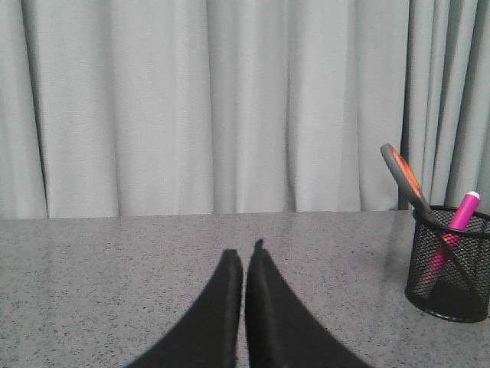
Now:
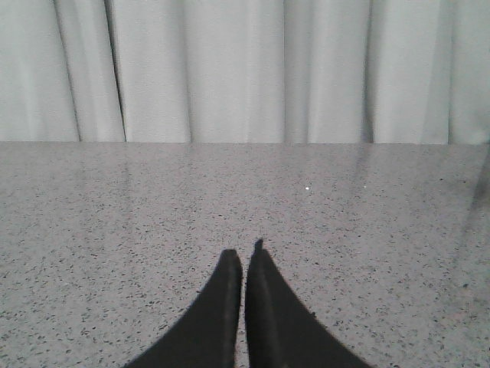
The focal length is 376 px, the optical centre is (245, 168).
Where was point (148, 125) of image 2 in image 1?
[73, 201]
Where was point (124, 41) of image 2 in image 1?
[50, 119]
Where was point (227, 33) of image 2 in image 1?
[157, 112]
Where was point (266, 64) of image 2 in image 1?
[194, 141]
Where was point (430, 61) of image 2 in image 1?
[340, 140]
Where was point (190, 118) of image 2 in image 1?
[118, 191]
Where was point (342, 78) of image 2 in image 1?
[265, 154]
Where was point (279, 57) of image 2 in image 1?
[206, 135]
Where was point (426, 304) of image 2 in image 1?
out of view
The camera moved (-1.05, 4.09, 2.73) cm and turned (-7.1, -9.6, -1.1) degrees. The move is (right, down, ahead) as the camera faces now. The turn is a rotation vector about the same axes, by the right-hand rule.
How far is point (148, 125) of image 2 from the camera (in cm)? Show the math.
In image 1: (73, 201)
Lens distortion: small
With the camera's turn undone = (73, 201) rotated by (7.1, 9.6, 1.1) degrees = (145, 151)
Disparity in y = 151 - 125 = 26 px
Pixels from centre = 151 - 168 = -17 px
Depth = (focal length * move down - pixels from centre * move ahead) / disparity = (376 * 4.09 - (-17) * 2.73) / 26 = (1537.84 - (-46.41)) / 26 = 1584.25 / 26 = 60.9 cm
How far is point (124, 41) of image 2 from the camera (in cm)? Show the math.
In image 1: (50, 119)
Lens distortion: small
With the camera's turn undone = (50, 119) rotated by (7.1, 9.6, 1.1) degrees = (122, 73)
Disparity in y = 73 - 41 = 32 px
Pixels from centre = 73 - 168 = -95 px
Depth = (focal length * move down - pixels from centre * move ahead) / disparity = (376 * 4.09 - (-95) * 2.73) / 32 = (1537.84 - (-259.35)) / 32 = 1797.19 / 32 = 56.2 cm
